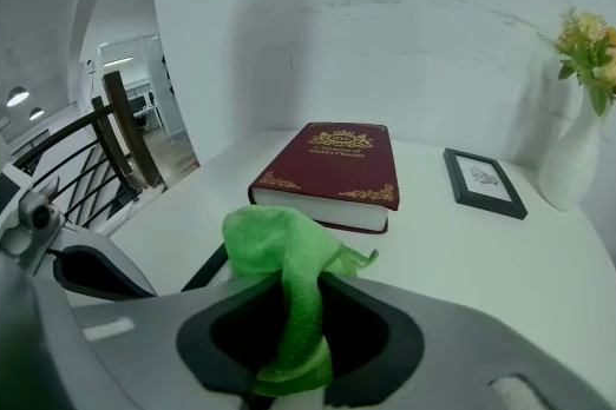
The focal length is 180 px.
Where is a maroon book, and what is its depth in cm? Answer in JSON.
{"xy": [334, 161], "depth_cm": 21.4}
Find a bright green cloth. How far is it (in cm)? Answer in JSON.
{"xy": [280, 242], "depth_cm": 11.4}
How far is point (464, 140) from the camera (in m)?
0.287
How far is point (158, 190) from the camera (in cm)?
150.3
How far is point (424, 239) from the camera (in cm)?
16.2
